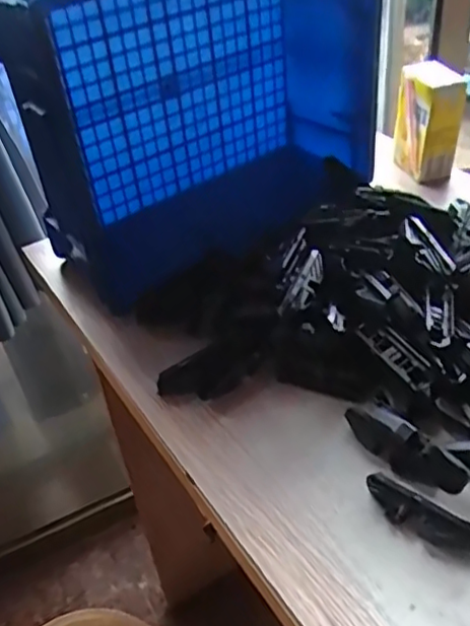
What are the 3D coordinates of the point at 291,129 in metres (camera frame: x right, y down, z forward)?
(0.068, -0.219, 0.776)

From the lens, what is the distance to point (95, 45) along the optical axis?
0.600 m

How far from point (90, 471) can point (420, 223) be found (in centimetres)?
106.3

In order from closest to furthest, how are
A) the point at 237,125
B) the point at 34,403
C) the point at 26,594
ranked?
the point at 237,125
the point at 26,594
the point at 34,403

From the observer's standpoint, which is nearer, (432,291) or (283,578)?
(283,578)

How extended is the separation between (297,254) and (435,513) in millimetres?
236

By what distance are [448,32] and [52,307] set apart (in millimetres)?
800

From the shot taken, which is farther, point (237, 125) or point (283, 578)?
point (237, 125)

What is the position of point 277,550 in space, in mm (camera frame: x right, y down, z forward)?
(27, 150, 404)

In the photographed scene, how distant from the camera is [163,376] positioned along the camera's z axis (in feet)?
1.649

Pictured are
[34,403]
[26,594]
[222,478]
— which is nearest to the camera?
[222,478]

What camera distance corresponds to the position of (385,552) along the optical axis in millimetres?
392

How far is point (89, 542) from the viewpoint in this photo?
4.262 ft

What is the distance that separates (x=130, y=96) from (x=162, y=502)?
62.4 cm

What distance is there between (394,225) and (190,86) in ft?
0.895

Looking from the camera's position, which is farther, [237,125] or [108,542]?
[108,542]

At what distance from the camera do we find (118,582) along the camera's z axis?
1.212m

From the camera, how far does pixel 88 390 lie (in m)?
1.305

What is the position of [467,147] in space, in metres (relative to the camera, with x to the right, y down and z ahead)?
(0.894, -0.636, 2.506)

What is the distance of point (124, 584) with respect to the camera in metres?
1.199

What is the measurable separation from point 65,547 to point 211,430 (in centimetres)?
93.9

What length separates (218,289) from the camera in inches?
21.95

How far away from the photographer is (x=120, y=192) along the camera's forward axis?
686 mm
